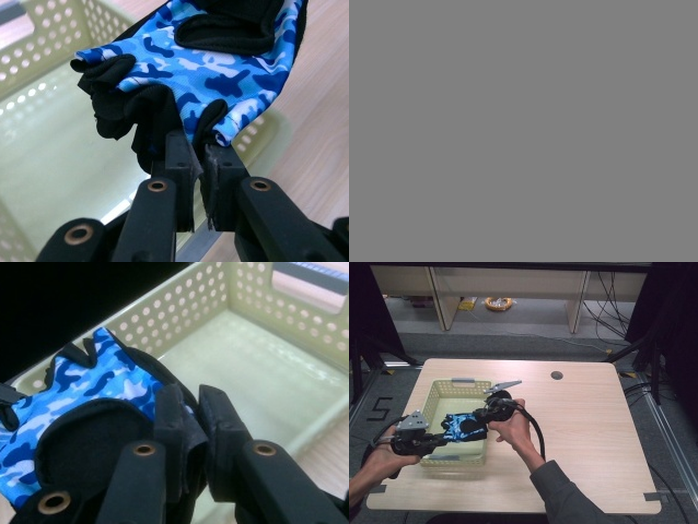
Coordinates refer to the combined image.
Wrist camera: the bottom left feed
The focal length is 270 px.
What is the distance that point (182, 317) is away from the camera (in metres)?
0.320

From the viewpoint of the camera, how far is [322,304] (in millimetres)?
325

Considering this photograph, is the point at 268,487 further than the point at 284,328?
No

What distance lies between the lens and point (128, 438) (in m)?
0.094

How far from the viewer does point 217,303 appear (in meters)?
0.338

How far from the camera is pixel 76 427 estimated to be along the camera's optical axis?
0.309ft

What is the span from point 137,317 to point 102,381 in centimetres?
19.0

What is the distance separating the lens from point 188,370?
0.311 metres

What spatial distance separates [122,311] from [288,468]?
0.243m

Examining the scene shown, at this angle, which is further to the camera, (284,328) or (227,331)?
(227,331)

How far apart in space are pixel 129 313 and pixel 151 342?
1.97 inches

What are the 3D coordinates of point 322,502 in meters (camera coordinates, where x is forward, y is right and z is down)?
(0.054, 0.029, 0.022)

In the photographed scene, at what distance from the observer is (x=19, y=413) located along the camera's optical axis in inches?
4.60

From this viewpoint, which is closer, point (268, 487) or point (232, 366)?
point (268, 487)

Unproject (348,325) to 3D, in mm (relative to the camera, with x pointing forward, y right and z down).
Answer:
(243, 155, -61)

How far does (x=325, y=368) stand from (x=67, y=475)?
269 mm

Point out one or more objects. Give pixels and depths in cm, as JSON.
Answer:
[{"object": "basket", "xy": [333, 334], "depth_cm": 26.0}]

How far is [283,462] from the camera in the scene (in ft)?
0.220
